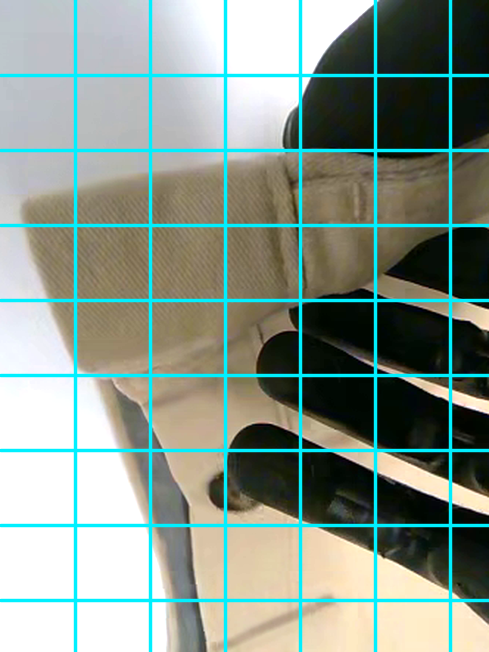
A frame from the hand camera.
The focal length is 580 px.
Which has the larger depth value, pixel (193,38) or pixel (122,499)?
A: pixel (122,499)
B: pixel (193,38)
A
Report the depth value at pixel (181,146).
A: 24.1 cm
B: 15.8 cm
B
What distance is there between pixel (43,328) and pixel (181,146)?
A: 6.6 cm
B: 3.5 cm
A
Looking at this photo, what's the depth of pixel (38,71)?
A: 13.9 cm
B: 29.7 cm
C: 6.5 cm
A
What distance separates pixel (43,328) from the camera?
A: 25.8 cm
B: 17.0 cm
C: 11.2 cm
B
